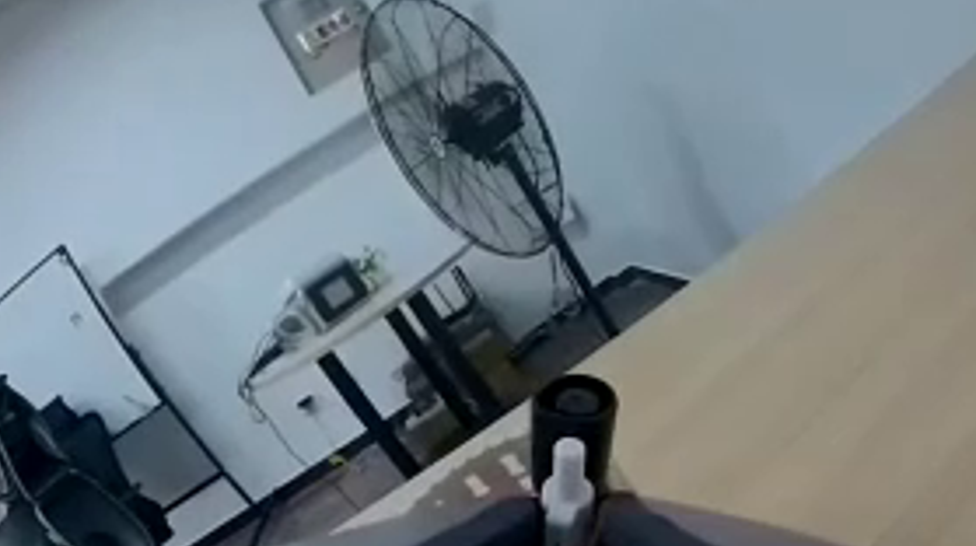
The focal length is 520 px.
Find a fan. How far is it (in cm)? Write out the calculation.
Position in the image: (463, 124)
Endpoints: (427, 203), (552, 140)
Size in the image = √((552 − 427)² + (203 − 140)²) = 140 px
Actual size ≈ 38.9 cm
Depth = focal length × actual size / size in the image = 520 × 38.9 / 140 = 144.5 cm
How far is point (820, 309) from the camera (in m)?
0.304
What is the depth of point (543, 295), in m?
2.804
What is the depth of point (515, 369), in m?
2.451
